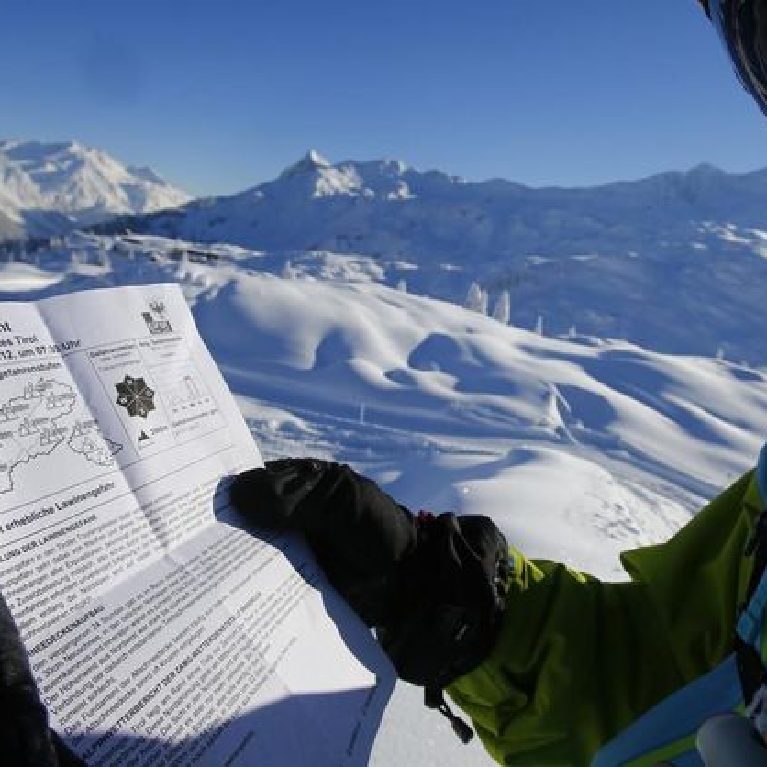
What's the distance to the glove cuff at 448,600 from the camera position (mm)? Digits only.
630
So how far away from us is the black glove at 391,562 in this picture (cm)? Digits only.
64.7
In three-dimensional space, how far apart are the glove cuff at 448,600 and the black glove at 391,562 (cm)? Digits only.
5.1
